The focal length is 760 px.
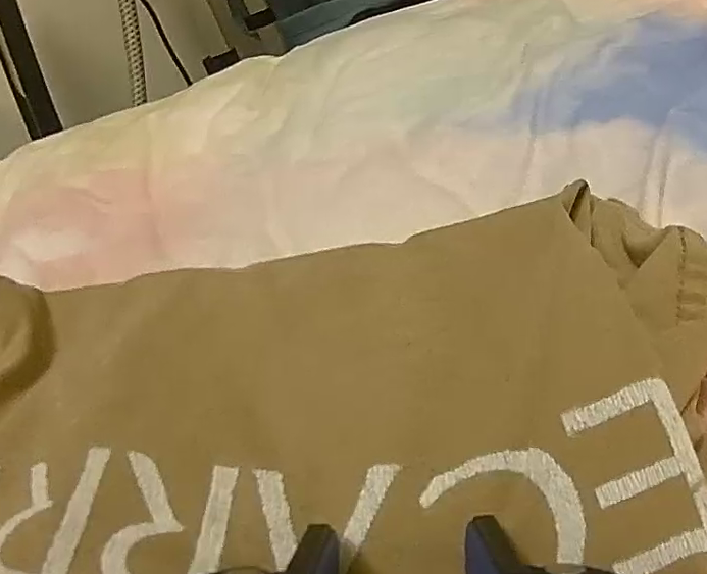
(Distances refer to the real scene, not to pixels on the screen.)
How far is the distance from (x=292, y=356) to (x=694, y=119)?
0.205 metres

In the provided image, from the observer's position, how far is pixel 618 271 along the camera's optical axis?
21.5cm

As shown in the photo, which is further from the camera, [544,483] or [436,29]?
[436,29]

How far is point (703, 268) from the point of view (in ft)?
0.679

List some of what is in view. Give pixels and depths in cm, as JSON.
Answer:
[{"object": "tan T-shirt", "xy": [308, 384], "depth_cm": 19.1}]

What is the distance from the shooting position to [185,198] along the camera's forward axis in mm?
416

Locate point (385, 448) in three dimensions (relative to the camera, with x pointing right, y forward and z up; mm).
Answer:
(7, 166, -36)

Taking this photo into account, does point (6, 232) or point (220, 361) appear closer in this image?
point (220, 361)

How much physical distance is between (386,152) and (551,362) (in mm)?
215

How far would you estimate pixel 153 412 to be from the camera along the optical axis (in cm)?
20.3

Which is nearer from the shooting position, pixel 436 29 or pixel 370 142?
pixel 370 142

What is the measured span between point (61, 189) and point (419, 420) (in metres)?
0.373

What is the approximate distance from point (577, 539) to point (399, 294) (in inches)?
3.58

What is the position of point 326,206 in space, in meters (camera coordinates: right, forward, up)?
(-0.012, 0.344, 0.037)

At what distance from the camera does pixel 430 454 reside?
161 mm

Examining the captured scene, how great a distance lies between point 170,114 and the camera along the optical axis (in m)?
0.511

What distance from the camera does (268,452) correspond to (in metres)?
0.178

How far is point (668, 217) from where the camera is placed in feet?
0.822
